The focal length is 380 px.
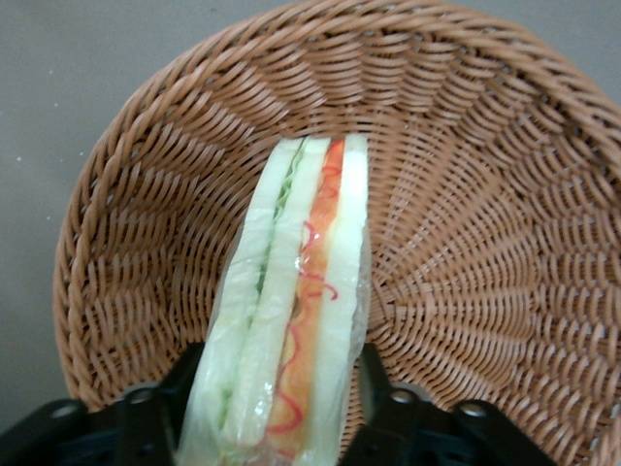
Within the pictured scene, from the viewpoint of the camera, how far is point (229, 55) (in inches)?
6.14

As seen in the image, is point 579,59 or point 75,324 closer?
point 75,324

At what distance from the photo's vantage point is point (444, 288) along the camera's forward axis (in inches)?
8.28

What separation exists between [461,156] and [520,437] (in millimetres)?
149

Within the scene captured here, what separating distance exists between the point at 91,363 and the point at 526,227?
0.793ft

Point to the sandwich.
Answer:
[290, 319]

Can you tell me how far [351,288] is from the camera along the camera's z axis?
0.138 m

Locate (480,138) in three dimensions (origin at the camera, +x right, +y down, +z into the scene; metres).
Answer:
(0.089, -0.053, 0.199)

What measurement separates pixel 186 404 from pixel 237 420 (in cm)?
3.0

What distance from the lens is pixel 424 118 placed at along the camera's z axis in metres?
0.204

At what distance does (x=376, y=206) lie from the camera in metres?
0.206

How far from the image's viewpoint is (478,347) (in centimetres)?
21.7

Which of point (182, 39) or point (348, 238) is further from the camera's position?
point (182, 39)

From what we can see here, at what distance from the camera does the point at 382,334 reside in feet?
0.719

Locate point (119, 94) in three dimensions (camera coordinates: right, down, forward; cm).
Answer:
(-10.9, -8.1, 21.0)

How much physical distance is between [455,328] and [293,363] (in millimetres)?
130

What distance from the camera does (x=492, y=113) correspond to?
0.598 ft

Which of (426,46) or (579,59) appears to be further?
(579,59)
